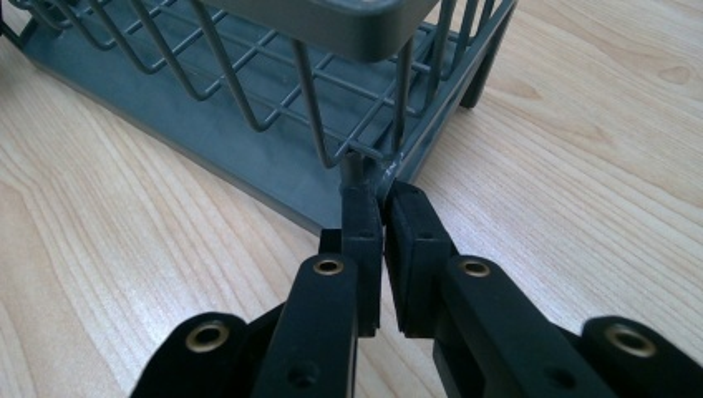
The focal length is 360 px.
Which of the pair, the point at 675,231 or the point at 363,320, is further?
the point at 675,231

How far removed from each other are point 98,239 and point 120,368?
0.056 metres

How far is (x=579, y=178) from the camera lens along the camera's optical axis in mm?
151

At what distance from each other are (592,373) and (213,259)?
5.15 inches

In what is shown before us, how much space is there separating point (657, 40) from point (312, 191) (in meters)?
0.201

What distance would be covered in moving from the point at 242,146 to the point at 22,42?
16.2cm

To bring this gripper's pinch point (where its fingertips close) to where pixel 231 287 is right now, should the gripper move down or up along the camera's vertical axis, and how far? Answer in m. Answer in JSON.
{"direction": "down", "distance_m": 0.028}

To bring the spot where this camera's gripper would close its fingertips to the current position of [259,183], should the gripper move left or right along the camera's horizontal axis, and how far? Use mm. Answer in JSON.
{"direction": "left", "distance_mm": 42}

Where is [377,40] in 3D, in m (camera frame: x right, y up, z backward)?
(0.004, 0.023, -0.053)

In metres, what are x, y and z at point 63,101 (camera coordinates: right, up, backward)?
(-0.156, 0.052, -0.194)

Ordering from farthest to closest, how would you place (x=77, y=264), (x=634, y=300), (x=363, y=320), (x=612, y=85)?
1. (x=612, y=85)
2. (x=77, y=264)
3. (x=634, y=300)
4. (x=363, y=320)

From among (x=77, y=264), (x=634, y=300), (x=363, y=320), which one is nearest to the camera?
(x=363, y=320)

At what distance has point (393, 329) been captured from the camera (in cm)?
12.7

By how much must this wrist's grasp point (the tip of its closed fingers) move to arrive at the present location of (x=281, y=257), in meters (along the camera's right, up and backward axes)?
(-0.037, -0.017, -0.031)

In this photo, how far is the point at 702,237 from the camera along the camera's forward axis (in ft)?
0.443

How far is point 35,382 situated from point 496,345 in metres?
0.158

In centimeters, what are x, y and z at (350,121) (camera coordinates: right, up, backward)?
(0.0, 2.8, -13.3)

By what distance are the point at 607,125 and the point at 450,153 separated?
7.4 cm

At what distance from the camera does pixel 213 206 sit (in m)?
0.156

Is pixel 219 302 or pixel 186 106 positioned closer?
pixel 219 302

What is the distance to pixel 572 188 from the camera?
14.9 cm

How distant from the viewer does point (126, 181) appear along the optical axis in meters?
0.165

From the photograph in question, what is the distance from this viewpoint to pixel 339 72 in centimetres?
15.1

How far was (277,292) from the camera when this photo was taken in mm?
136

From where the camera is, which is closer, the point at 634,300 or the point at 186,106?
the point at 634,300

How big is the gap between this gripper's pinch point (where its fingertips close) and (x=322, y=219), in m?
0.019

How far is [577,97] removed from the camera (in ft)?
0.565
